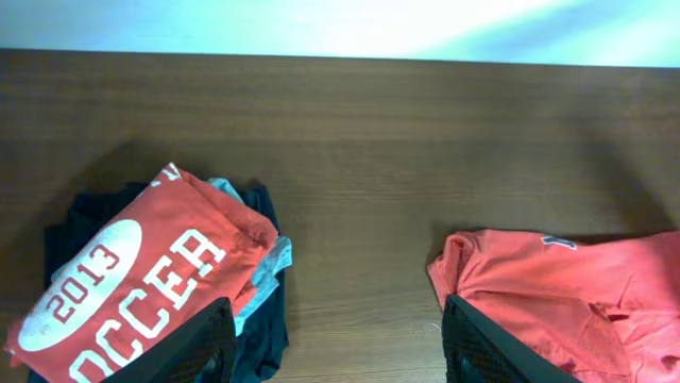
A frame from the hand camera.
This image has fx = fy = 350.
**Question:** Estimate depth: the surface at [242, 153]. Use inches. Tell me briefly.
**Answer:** Around 20.5 in.

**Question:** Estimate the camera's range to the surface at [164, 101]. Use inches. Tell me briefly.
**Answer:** Close to 20.8 in.

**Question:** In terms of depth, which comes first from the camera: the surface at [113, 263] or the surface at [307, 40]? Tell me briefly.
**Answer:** The surface at [113, 263] is closer.

